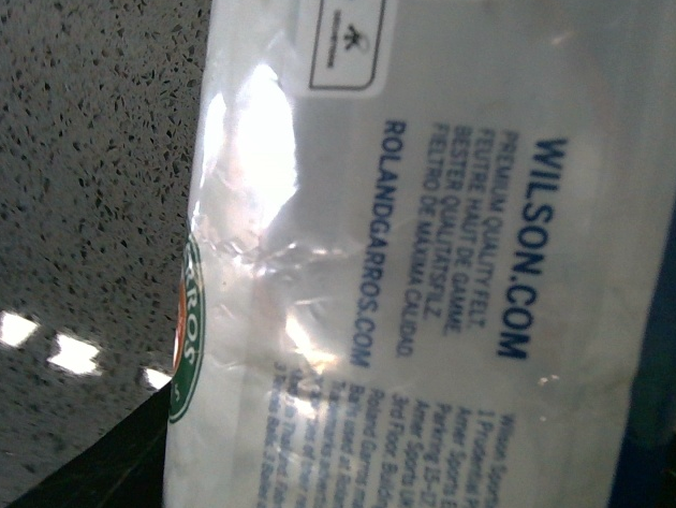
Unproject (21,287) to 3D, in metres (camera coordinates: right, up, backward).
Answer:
(-0.103, -0.011, -0.137)

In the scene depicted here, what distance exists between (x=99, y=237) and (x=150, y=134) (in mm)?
37

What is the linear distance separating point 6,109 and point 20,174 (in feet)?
0.063

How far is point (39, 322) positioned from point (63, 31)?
89 mm

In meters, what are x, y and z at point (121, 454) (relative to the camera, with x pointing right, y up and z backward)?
(-0.033, -0.030, -0.063)

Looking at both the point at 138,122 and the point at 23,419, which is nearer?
the point at 138,122

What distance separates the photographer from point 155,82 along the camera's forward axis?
0.385ft

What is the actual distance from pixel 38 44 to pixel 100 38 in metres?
0.020

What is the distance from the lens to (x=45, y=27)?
12.2 centimetres

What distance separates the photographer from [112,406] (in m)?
0.137

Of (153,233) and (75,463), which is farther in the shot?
(153,233)

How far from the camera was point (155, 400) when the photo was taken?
0.076 meters

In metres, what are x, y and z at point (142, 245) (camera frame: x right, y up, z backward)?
(-0.059, 0.003, -0.129)

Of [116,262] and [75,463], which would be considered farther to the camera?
[116,262]

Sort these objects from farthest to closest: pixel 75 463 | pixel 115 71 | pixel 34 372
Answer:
pixel 34 372
pixel 115 71
pixel 75 463

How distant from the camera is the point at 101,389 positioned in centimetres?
13.7

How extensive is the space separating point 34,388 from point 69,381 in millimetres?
13

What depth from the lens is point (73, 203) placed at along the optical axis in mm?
130

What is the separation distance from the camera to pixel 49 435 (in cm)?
14.1

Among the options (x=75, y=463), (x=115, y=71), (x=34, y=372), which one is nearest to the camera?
(x=75, y=463)

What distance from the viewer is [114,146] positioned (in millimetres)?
124

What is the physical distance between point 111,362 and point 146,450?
0.269 ft

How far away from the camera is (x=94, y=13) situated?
0.390 ft
